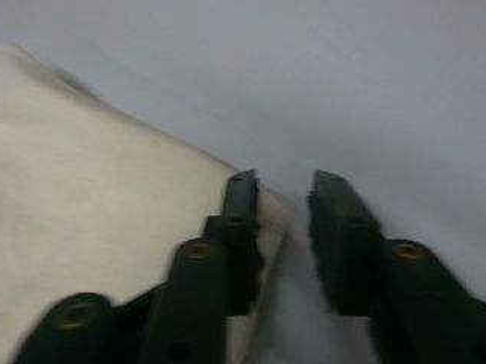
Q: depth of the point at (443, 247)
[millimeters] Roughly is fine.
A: 113 mm.
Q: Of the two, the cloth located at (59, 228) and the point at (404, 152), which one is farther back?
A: The point at (404, 152).
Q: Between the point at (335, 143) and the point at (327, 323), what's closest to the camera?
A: The point at (327, 323).
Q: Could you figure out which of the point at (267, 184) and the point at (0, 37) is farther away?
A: The point at (0, 37).
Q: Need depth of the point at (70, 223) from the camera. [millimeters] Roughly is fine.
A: 104 mm.
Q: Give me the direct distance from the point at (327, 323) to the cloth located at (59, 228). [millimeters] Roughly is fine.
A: 90 mm.
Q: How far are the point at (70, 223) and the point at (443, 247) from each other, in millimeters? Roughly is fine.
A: 125 mm.
